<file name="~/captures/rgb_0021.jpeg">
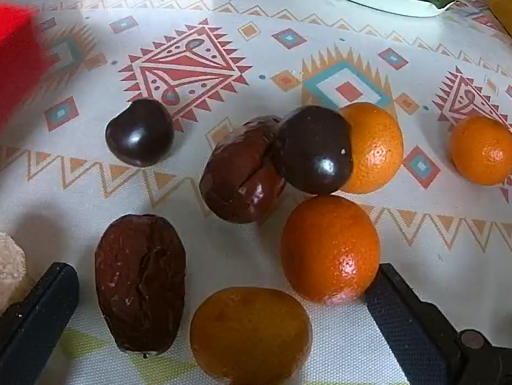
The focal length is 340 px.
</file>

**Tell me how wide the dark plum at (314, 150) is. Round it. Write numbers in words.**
Three centimetres

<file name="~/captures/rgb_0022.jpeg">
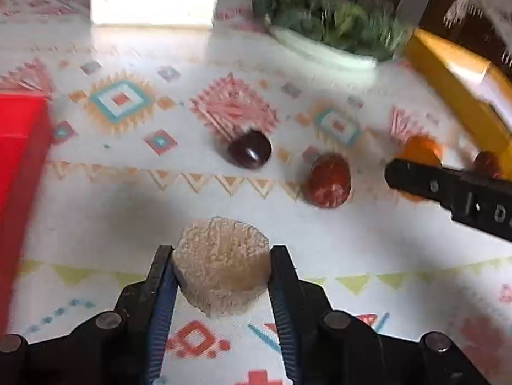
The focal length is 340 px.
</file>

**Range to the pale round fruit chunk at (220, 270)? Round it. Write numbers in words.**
Eleven centimetres

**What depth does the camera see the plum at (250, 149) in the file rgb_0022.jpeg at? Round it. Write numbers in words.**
Twenty-one centimetres

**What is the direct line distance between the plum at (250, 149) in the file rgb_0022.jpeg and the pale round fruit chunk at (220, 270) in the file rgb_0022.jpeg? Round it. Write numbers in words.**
Eleven centimetres

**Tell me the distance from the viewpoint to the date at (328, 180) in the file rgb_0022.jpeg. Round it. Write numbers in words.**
Nineteen centimetres

